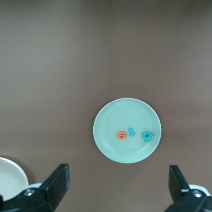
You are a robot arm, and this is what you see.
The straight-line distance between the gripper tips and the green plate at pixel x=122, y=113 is 35 centimeters.
